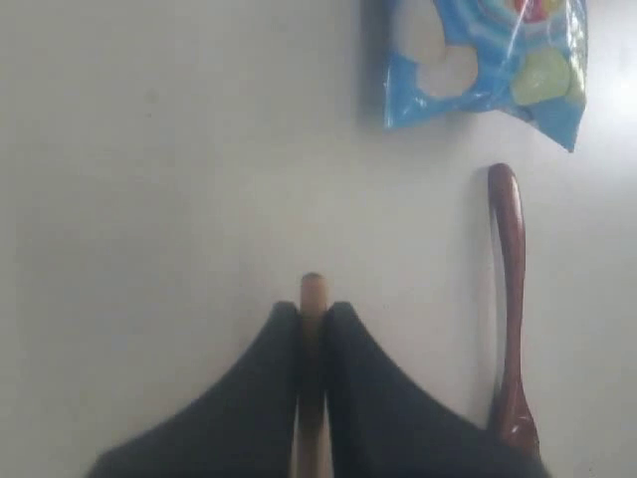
Query: Between the surface at (49, 381) and the surface at (533, 134), which is further from where the shot was taken?
Result: surface at (533, 134)
Query: Between the surface at (596, 140) and the surface at (501, 333), which is further from where the shot was taken?
Result: surface at (596, 140)
Query: Between the surface at (401, 22) and the surface at (614, 414), which is further from where the shot was taken?
Result: surface at (614, 414)
